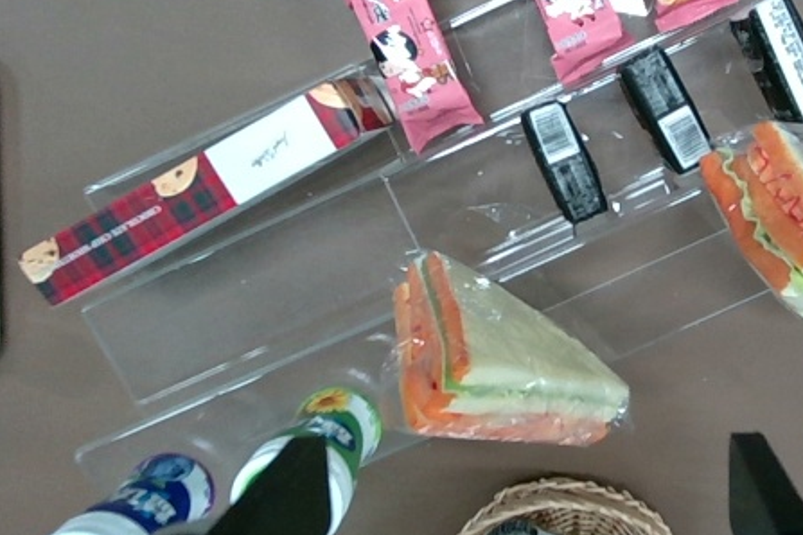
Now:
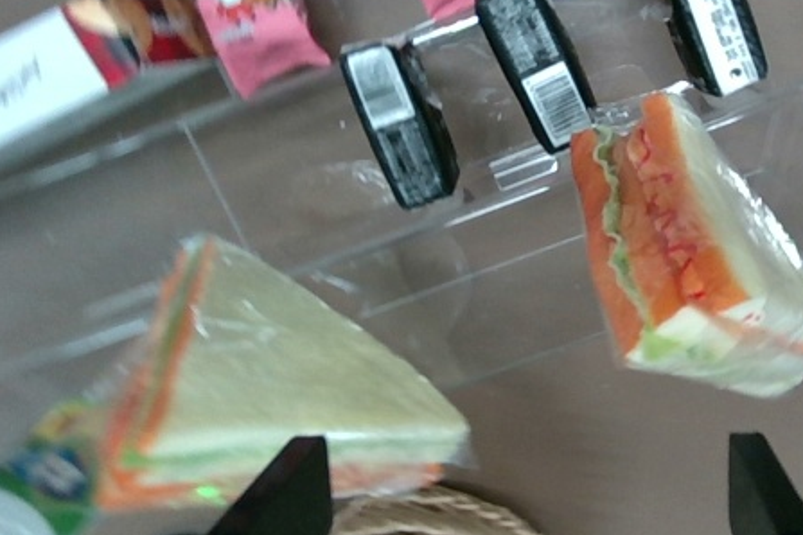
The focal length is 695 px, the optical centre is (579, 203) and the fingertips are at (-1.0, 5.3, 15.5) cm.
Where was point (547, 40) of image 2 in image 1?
[675, 90]
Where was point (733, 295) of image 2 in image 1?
out of view
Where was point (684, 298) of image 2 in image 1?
out of view
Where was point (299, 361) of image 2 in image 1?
[521, 333]
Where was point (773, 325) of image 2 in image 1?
out of view
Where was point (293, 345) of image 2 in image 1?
[513, 322]
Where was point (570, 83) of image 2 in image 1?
[693, 120]
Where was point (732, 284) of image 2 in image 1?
out of view
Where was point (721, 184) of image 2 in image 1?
out of view
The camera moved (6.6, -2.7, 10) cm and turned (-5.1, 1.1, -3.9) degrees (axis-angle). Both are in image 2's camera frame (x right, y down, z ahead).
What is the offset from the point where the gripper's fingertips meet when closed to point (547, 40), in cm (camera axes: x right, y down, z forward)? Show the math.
In image 1: (675, 90)
Lens distortion: small
Without the rotation = (675, 90) rotated by (5.1, -1.1, 3.9) degrees = (673, 32)
Disparity in x = 673 - 547 = 126 px
Pixels from centre = 673 - 579 = 94 px
Depth = (focal length * move right - pixels from centre * move ahead) / disparity = (695 * 6.6 - 94 * 10) / 126 = (4587 - 940) / 126 = 3647 / 126 = 28.9 cm
Right of the camera = (x - centre x) * depth / focal length = (547 - 579) * 28.9 / 695 = -1.3 cm
Down from the camera = (y - centre y) * depth / focal length = (40 - 203) * 28.9 / 695 = -6.8 cm
From the fingertips = (right, down, depth) - fingertips = (-1.3, -6.8, 28.9) - (-1.0, 5.3, 15.5) = (-0.3, -12.1, 13.4) cm
Between the fingers? no
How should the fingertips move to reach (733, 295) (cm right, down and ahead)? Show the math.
In image 1: out of view, so can't triangulate
Estimated depth ~ 19.0 cm
Right of the camera = (x - centre x) * depth / focal length = (733 - 579) * 19.0 / 695 = 4.2 cm
Down from the camera = (y - centre y) * depth / focal length = (295 - 203) * 19.0 / 695 = 2.5 cm
From the fingertips = (right, down, depth) - fingertips = (4.2, 2.5, 19.0) - (-1.0, 5.3, 15.5) = (5.2, -2.8, 3.5) cm
Between the fingers? no
